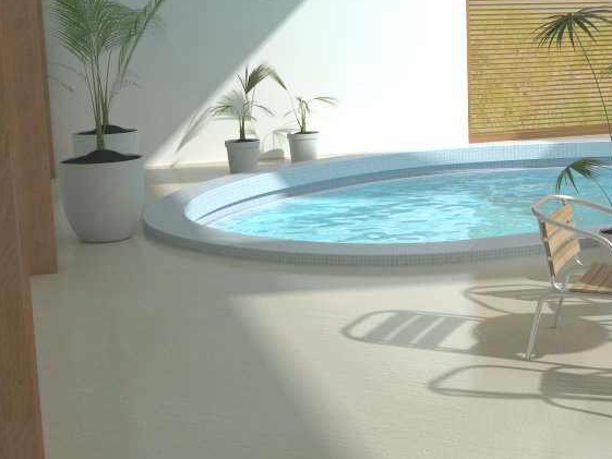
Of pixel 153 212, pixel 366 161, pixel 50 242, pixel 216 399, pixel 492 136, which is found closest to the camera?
pixel 216 399

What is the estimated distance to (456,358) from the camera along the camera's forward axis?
4.69m

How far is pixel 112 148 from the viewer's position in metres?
9.95

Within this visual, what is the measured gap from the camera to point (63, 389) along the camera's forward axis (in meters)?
4.60

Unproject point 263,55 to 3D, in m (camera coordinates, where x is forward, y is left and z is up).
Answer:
(12.27, 0.54, 2.22)

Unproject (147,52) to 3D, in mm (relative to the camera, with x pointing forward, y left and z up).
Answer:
(11928, 1921, 2161)

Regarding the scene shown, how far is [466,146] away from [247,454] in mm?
9152

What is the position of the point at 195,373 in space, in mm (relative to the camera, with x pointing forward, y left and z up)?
(4705, 515, -678)

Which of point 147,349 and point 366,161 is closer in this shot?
point 147,349

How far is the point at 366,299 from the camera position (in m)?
5.81

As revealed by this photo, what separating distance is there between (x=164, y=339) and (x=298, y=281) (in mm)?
1281

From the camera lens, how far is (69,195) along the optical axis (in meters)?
7.69

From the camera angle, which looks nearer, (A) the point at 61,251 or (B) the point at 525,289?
(B) the point at 525,289

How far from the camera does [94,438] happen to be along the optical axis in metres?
4.02

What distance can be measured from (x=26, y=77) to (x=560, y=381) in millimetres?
4131

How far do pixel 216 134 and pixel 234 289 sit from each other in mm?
6349

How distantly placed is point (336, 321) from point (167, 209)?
3.65m

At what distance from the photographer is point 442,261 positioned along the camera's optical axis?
6.56 m

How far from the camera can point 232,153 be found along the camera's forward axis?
1136 cm

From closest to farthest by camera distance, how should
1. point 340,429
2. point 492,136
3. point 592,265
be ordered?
point 340,429 → point 592,265 → point 492,136

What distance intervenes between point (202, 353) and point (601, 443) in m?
2.12

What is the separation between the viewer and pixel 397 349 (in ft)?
16.0

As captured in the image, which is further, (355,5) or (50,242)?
(355,5)
